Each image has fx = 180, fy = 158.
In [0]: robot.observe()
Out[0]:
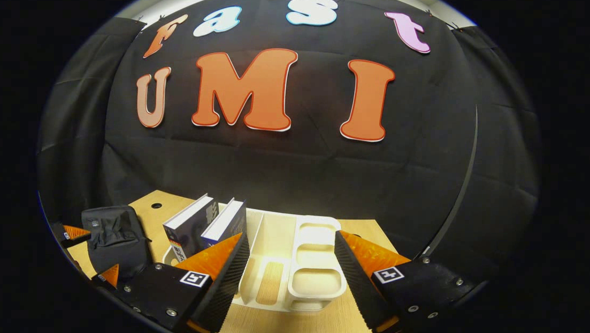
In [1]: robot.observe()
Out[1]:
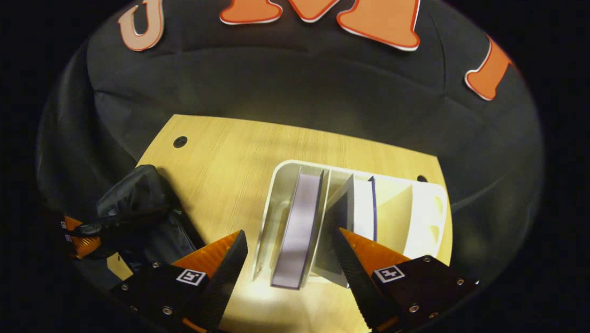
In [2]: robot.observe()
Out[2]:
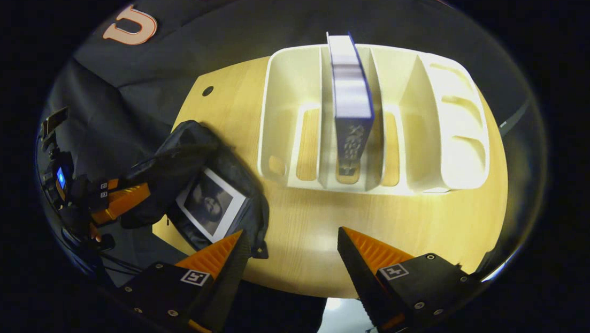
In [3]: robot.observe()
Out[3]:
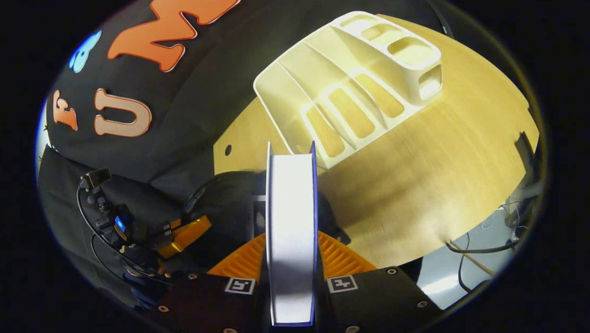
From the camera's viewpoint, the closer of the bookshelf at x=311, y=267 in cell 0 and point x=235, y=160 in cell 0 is the bookshelf at x=311, y=267 in cell 0.
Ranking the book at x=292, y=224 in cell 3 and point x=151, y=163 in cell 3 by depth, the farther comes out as point x=151, y=163 in cell 3.
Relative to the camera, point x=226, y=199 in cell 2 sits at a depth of thirty-five centimetres.
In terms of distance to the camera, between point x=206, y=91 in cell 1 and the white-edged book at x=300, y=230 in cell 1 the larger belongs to point x=206, y=91 in cell 1.
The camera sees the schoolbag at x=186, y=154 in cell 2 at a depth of twenty-seven centimetres.
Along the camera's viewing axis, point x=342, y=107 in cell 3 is thirty-nine centimetres out.
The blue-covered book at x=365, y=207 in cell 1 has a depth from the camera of nineteen centimetres.
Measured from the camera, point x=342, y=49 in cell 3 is thirty centimetres away.
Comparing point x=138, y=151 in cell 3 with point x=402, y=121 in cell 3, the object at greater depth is point x=138, y=151 in cell 3.
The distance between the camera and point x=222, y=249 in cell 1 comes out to eleven centimetres.
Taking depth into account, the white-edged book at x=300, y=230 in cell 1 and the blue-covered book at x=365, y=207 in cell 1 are eight centimetres apart.
